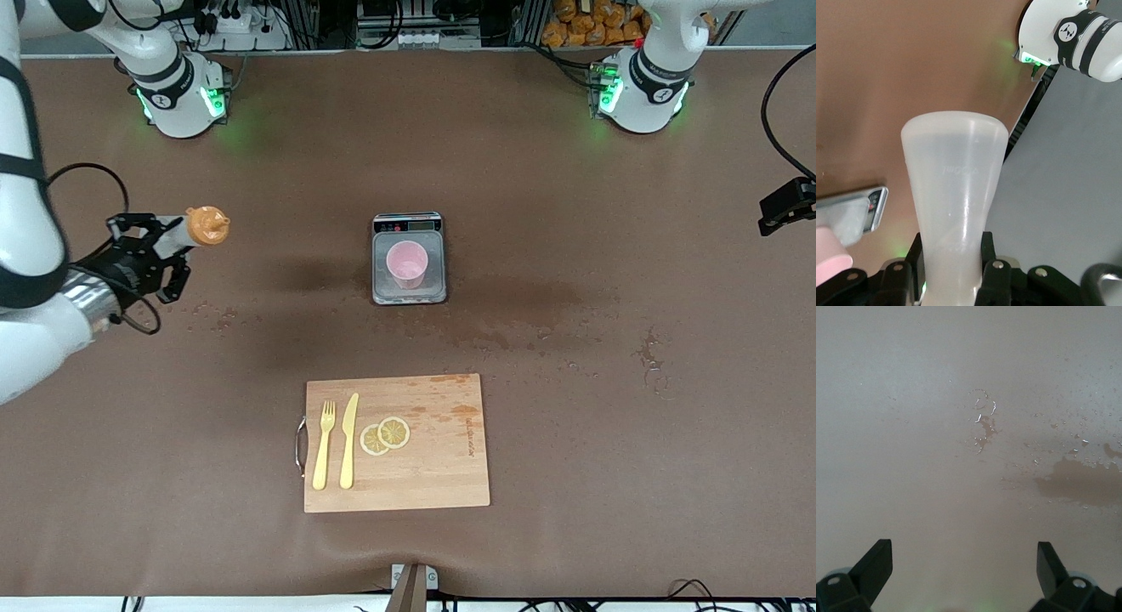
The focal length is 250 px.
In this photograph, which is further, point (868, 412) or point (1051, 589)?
point (868, 412)

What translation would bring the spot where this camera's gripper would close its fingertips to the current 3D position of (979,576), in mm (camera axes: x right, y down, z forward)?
(32, 245, 481)

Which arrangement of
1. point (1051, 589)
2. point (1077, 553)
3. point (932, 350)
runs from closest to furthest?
point (1051, 589) → point (932, 350) → point (1077, 553)

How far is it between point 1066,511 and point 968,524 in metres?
0.244

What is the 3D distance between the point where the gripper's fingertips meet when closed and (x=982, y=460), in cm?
42.7

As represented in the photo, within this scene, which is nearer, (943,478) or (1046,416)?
(1046,416)

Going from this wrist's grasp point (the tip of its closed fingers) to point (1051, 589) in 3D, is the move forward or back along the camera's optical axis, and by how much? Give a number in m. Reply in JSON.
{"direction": "back", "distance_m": 0.047}

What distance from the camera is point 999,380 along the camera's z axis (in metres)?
0.547

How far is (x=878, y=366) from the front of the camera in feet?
1.827

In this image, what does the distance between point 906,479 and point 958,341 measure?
0.335 meters

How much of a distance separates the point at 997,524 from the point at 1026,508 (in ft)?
0.269

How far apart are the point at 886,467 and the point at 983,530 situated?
28.7 cm

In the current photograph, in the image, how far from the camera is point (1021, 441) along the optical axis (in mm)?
570

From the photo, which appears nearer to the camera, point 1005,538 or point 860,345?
point 860,345

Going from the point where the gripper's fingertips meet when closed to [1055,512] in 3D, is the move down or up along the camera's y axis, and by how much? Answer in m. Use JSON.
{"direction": "down", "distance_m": 0.069}

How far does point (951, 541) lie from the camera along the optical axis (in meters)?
0.631

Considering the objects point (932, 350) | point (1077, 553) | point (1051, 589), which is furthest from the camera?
point (1077, 553)

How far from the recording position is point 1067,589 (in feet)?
0.321

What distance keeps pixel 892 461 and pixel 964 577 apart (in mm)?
356

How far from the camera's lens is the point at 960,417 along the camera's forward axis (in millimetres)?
568

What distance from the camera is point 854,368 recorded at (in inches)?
22.07

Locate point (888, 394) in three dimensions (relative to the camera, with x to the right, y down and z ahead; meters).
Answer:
(-0.180, -0.146, 0.567)

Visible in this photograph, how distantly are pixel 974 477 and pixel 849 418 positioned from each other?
32.1 centimetres

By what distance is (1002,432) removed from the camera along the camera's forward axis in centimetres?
56.9

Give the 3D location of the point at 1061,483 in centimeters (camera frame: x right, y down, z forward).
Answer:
(22.2, 5.8, 58.3)

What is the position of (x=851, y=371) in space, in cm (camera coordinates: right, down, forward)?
(-26.0, -19.5, 56.2)

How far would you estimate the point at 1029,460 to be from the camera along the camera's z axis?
0.578 metres
